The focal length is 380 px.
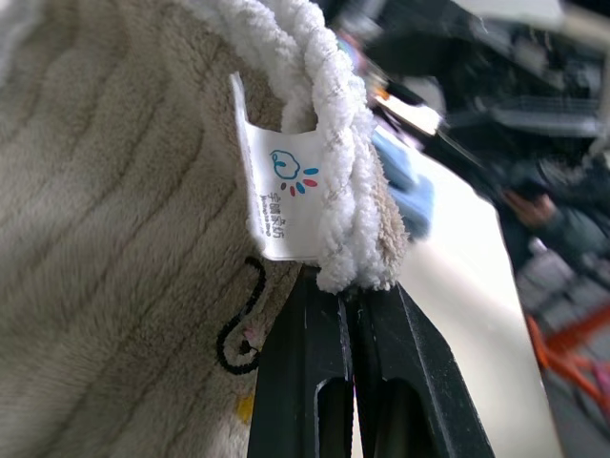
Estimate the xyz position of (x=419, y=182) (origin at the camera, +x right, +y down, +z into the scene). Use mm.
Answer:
(137, -56, 444)

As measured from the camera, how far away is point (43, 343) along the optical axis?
0.292ft

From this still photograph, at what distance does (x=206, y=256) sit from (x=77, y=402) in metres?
0.044

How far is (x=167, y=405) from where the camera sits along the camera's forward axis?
8.7cm

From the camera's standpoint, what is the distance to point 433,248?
403 mm

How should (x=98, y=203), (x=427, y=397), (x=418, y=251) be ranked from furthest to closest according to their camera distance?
(x=418, y=251) → (x=98, y=203) → (x=427, y=397)

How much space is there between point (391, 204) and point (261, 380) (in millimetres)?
39

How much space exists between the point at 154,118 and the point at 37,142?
0.040 metres

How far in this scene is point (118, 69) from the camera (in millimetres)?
112

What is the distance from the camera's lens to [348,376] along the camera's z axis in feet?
0.199

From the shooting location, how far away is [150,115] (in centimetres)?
10.8

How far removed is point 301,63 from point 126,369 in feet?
0.267

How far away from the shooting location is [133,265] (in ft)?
0.322

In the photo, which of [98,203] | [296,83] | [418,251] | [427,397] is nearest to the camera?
[427,397]

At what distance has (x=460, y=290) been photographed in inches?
14.22

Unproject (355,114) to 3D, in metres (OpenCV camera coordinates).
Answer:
(0.010, -0.022, 0.071)

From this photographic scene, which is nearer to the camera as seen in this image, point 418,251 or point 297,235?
point 297,235

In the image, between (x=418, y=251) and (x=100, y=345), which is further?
(x=418, y=251)

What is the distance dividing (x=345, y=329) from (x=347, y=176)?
27 mm

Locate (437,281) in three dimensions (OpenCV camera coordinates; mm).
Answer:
(124, 48, 352)

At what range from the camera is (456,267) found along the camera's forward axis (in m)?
0.392

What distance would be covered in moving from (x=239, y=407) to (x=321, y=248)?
0.147 feet
